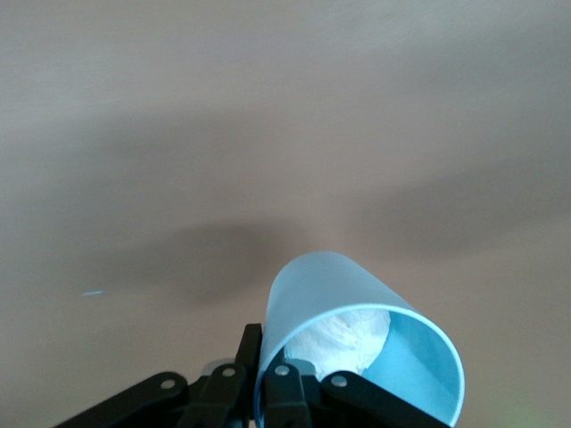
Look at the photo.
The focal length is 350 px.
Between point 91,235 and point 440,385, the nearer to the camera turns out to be point 440,385.
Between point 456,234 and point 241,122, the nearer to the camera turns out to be point 241,122.
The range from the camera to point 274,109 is 244 millimetres.
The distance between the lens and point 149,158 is 255 millimetres.
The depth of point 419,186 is 271 millimetres.
